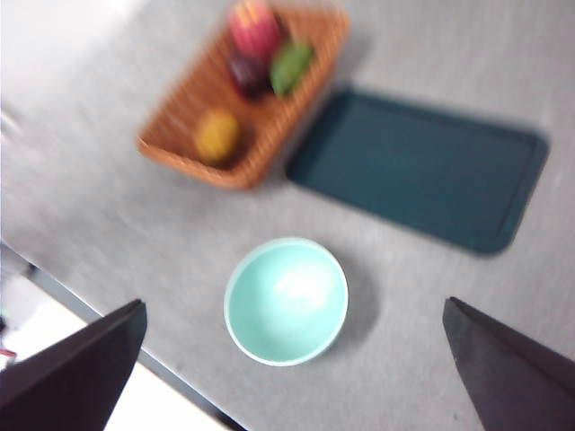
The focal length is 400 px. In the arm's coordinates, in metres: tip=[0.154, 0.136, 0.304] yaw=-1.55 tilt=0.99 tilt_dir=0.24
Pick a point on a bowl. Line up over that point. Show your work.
Bowl: pixel (285, 301)
Spot straight below the gripper: (397, 422)
Gap right in the picture ≈ -0.099 m
Gap up in the picture ≈ 0.114 m
Picture right, in the arm's axes = (cos(yaw), sin(yaw)) = (cos(-1.55), sin(-1.55)) = (0.021, -1.000)
Picture up, in the arm's axes = (-sin(yaw), cos(yaw)) = (1.000, 0.021)
Move = gap right × picture right + gap up × picture up = -0.099 × (0.021, -1.000) + 0.114 × (1.000, 0.021) = (0.112, 0.101) m
Goal = tip + move = (0.154, 0.136) + (0.112, 0.101) = (0.266, 0.237) m
Distance to move = √(0.112² + 0.101²) = 0.151 m
Lined up to begin with (within 0.02 m)? 0.151 ≥ 0.02, so no
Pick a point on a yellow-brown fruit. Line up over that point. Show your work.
Yellow-brown fruit: pixel (218, 135)
Spot straight below the gripper: (397, 422)
Gap right in the picture ≈ -0.169 m
Gap up in the picture ≈ 0.319 m
Picture right, in the arm's axes = (cos(yaw), sin(yaw)) = (cos(-1.55), sin(-1.55)) = (0.021, -1.000)
Picture up, in the arm's axes = (-sin(yaw), cos(yaw)) = (1.000, 0.021)
Move = gap right × picture right + gap up × picture up = -0.169 × (0.021, -1.000) + 0.319 × (1.000, 0.021) = (0.315, 0.176) m
Goal = tip + move = (0.154, 0.136) + (0.315, 0.176) = (0.469, 0.312) m
Distance to move = √(0.315² + 0.176²) = 0.361 m
Lined up to begin with (within 0.02 m)? 0.361 ≥ 0.02, so no
